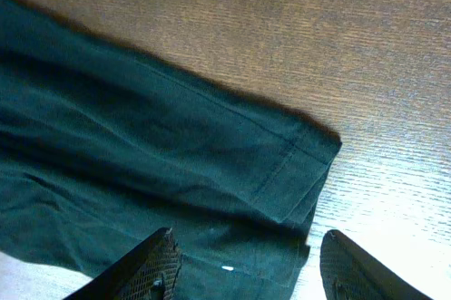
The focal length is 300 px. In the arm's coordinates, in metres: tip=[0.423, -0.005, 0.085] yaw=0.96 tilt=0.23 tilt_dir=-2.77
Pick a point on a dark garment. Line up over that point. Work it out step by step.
Dark garment: at (114, 150)
Going straight down, the gripper lands at: (276, 151)
Offset right in the picture: about -0.113 m
Offset up in the picture: about -0.011 m
Picture right, in the arm's axes = (cos(yaw), sin(yaw)) = (cos(0.96), sin(0.96)) = (0.574, 0.819)
Picture up, in the arm's axes = (-sin(yaw), cos(yaw)) = (-0.819, 0.574)
Move = offset right * picture right + offset up * picture up = -0.113 * (0.574, 0.819) + (-0.011) * (-0.819, 0.574) = (-0.056, -0.099) m
Goal = tip + move = (0.423, -0.005) + (-0.056, -0.099) = (0.367, -0.104) m
Distance to move = sqrt((-0.056)^2 + (-0.099)^2) = 0.114 m
Already lined up (within 0.02 m)? 0.114 >= 0.02, so no
